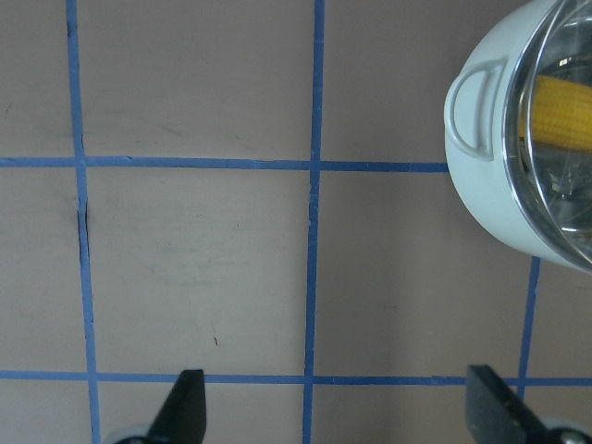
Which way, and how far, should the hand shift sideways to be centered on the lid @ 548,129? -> About 19.4 centimeters to the right, I think.
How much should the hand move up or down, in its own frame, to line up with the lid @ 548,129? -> The gripper should go 11.4 centimeters up.
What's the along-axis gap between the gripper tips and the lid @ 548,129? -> About 20.4 centimeters.
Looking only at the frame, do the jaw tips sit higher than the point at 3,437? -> Yes.
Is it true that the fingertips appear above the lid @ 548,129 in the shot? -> No.
